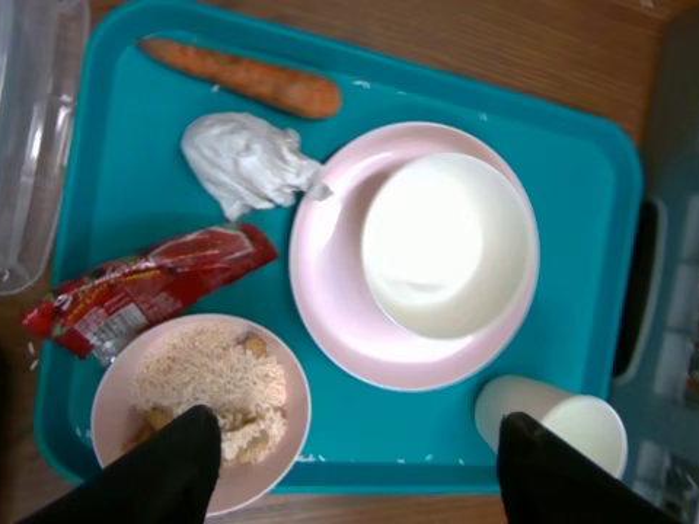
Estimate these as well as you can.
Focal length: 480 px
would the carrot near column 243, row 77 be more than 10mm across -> Yes.
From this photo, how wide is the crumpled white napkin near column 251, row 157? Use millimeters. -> Roughly 65mm.
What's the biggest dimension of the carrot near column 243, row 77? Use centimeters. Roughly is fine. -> Roughly 12cm.
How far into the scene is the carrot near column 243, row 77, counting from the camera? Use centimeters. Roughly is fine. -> Roughly 29cm.
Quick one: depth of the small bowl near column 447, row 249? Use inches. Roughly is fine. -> Roughly 14in.
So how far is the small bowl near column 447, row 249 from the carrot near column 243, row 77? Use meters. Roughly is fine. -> Roughly 0.18m.
